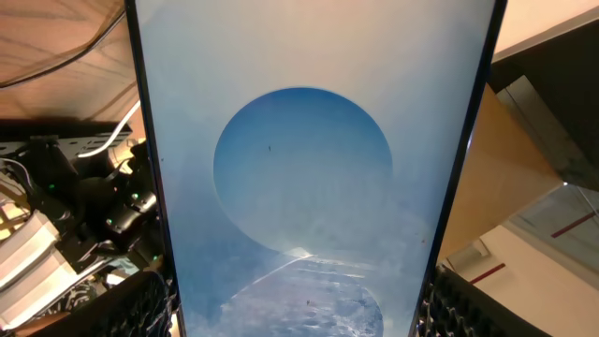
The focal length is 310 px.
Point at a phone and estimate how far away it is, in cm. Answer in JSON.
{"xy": [311, 96], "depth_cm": 7.3}
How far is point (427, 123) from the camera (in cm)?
7.5
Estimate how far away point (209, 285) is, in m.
0.094
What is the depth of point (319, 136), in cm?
7.6
